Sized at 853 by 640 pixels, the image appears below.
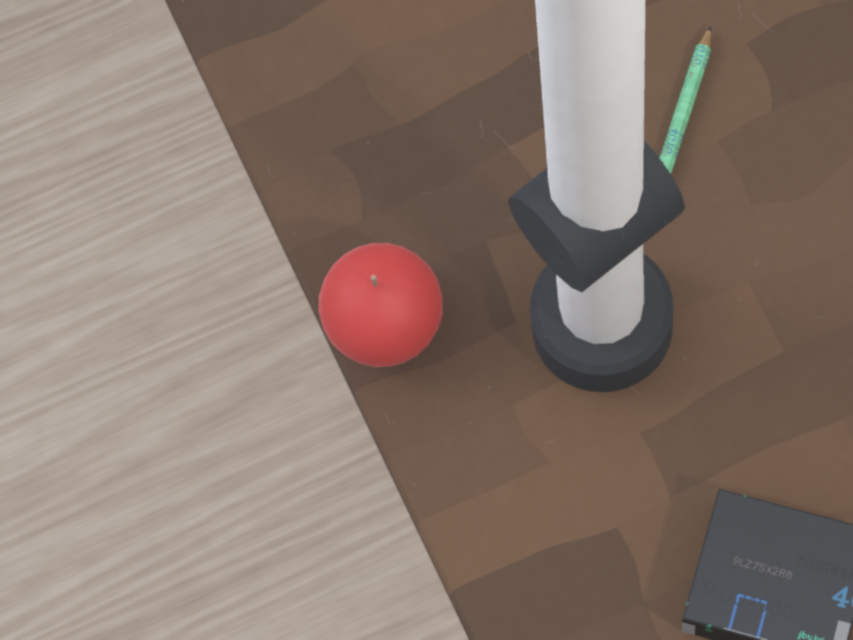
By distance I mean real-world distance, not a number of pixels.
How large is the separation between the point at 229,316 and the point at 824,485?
85.4cm

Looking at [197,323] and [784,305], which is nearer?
[784,305]

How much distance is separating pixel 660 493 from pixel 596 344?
8.3cm

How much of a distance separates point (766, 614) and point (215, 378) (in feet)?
2.866

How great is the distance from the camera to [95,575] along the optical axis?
2.078 m

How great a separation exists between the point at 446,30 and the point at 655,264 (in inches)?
7.46

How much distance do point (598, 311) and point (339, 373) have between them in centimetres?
80.8

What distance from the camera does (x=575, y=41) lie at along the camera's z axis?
1044 mm

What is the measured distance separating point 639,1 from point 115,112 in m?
1.224

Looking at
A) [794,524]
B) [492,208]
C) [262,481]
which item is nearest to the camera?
[794,524]

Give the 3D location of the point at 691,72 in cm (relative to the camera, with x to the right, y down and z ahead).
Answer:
(14.1, -13.2, 144.8)

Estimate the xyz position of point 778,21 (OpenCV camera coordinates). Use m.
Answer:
(0.189, -0.160, 1.462)

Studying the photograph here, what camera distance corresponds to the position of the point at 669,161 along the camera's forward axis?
143.1cm

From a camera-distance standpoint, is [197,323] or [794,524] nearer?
[794,524]

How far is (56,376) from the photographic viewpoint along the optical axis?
84.14 inches

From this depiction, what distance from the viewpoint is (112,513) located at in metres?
2.094

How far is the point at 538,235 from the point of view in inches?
49.23

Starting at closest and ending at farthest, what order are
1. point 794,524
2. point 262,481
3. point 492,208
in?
point 794,524, point 492,208, point 262,481

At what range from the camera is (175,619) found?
6.763 feet

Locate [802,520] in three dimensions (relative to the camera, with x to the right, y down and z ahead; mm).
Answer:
(185, 99, 1338)

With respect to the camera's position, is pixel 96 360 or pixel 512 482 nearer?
pixel 512 482

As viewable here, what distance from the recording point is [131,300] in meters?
2.154

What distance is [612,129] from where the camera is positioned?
1125 mm
